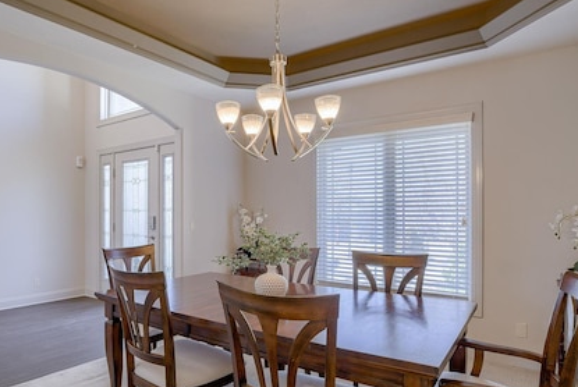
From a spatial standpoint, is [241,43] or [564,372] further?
[241,43]

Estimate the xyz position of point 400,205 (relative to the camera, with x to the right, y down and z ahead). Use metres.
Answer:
(1.04, 0.13, 4.08)

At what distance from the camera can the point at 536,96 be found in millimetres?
3568

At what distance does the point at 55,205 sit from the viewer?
5.53 meters

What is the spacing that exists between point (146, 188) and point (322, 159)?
7.94 feet

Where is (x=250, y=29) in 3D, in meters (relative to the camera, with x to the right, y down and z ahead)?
(-0.35, -1.36, 3.54)

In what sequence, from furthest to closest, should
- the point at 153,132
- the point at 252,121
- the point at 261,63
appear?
the point at 153,132 → the point at 261,63 → the point at 252,121

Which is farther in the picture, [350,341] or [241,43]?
[241,43]

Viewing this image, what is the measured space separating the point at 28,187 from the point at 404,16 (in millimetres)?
4951

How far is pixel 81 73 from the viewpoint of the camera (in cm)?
330

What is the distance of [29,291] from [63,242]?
0.82m

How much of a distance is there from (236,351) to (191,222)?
2.97m

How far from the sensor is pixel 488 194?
3.70 meters

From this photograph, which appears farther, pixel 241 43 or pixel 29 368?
pixel 241 43

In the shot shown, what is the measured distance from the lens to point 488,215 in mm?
3691

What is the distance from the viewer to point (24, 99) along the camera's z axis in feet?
17.2

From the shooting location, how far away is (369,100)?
427 centimetres

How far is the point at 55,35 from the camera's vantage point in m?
2.93

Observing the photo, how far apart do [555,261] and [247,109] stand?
3.36m

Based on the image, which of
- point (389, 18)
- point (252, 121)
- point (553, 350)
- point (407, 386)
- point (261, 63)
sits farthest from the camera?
point (261, 63)

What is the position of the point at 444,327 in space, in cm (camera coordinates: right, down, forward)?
(70, 62, 191)

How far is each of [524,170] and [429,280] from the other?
1.20 meters

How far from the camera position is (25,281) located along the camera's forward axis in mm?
5054
